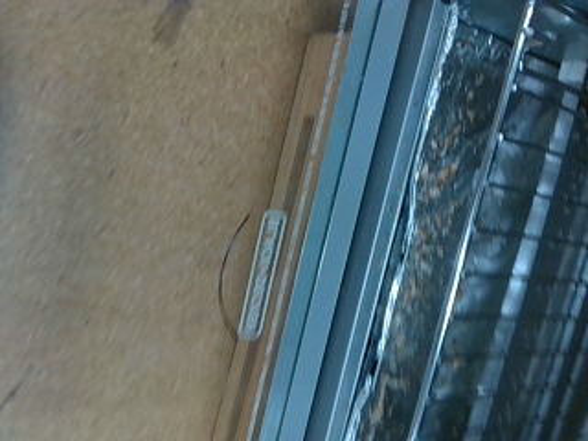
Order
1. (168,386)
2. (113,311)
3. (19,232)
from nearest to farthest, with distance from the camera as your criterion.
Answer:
(19,232) < (113,311) < (168,386)

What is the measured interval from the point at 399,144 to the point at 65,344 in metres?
0.187

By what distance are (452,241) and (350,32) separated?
5.01 inches

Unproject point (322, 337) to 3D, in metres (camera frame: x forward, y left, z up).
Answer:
(0.270, -0.009, -0.057)

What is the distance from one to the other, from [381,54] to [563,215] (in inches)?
5.90

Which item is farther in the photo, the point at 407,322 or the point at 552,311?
the point at 552,311

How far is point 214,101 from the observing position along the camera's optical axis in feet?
0.937

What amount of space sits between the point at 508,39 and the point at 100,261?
0.232 meters

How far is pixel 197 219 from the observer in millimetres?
297

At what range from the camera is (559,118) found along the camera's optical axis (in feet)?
1.002

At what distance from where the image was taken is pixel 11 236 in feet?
0.825

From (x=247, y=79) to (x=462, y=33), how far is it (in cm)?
10.9

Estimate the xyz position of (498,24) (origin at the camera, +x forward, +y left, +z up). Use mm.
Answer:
(272, -94, 93)

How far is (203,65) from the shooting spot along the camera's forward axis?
278 mm

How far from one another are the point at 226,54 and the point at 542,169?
18.1 cm

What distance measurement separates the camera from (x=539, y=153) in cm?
30.9

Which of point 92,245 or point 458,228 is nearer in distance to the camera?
point 92,245

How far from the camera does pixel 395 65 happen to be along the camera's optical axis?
25.2 centimetres

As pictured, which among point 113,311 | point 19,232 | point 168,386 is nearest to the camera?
point 19,232

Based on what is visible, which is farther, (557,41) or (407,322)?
(407,322)

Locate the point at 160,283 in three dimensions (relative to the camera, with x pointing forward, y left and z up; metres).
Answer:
(0.296, 0.075, -0.035)

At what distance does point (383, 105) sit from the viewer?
0.252 meters

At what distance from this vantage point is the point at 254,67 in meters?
0.293
